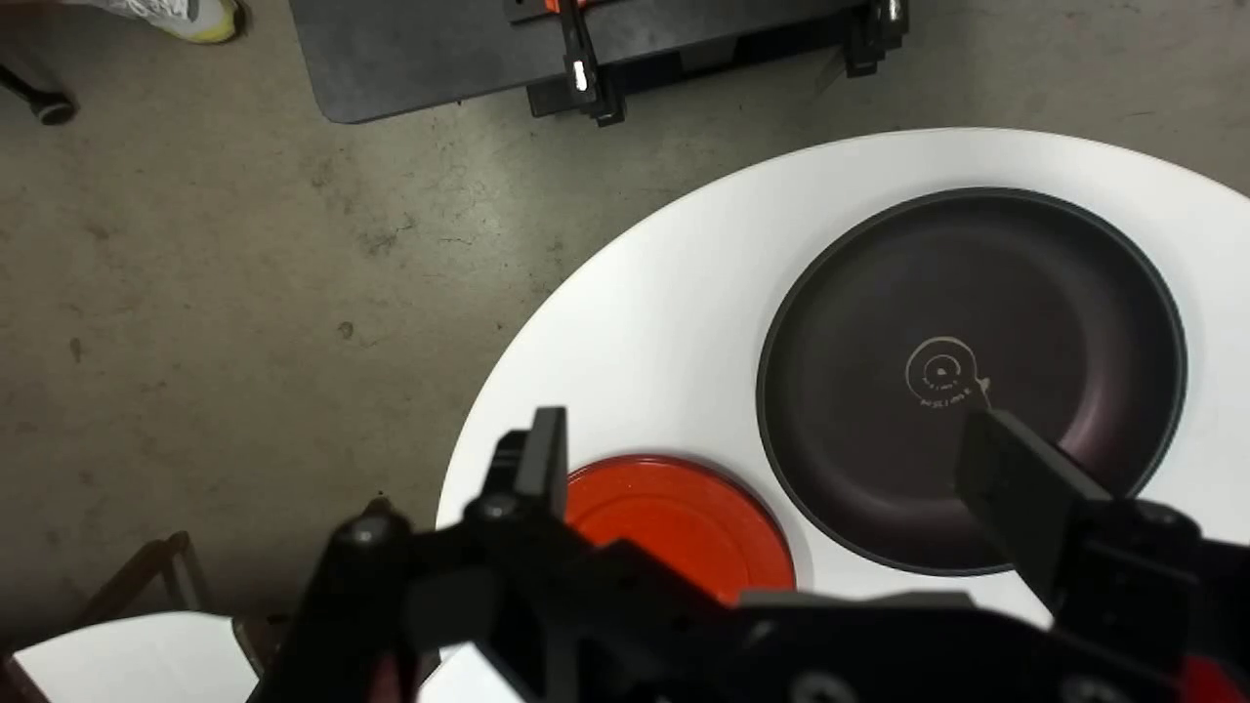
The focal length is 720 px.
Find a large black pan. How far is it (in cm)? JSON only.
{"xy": [982, 301], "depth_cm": 58.4}
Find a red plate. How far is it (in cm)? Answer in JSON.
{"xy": [657, 501], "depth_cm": 65.3}
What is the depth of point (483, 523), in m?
0.11
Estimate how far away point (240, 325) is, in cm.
154.3
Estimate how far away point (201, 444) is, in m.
1.63
